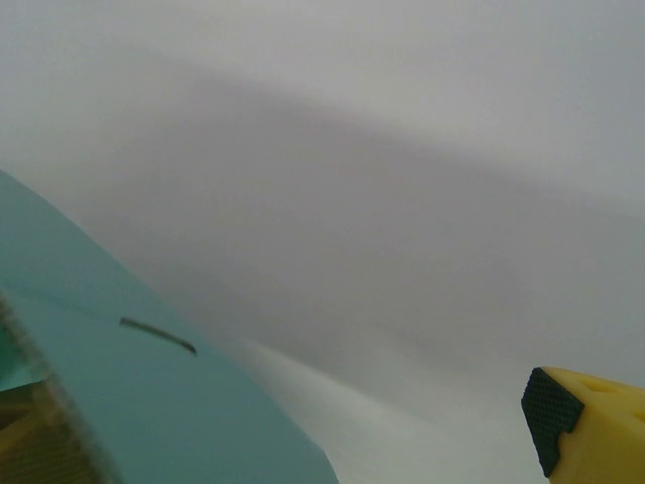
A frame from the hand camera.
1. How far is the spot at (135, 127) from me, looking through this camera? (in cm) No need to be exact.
It's 29 centimeters away.
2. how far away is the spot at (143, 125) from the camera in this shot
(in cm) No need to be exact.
29 centimeters or so.
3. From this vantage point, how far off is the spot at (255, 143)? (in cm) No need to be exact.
26 centimeters, roughly.
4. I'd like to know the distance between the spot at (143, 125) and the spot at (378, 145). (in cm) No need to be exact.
17 centimeters
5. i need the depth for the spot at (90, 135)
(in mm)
295 millimeters.
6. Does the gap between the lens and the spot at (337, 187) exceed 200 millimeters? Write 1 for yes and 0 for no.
1
